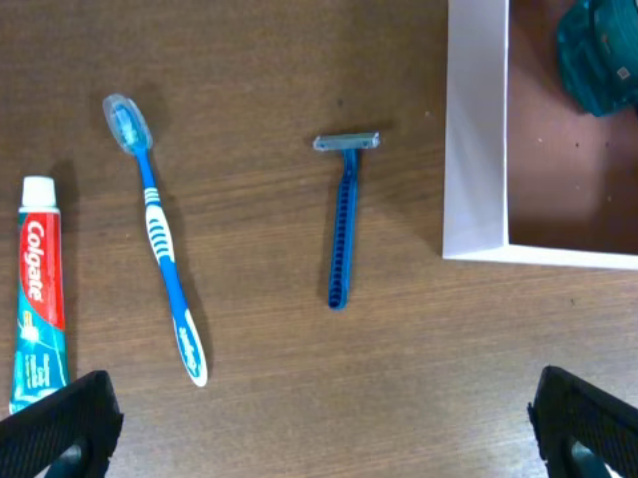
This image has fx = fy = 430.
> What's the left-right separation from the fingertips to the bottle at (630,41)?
About 7 in to the right.
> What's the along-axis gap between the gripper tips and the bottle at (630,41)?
Estimated 8 in.
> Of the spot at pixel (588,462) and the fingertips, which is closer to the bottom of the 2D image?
The spot at pixel (588,462) is nearer the bottom of the 2D image than the fingertips.
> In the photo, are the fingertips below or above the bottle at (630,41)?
The fingertips appear below the bottle at (630,41) in the photo.
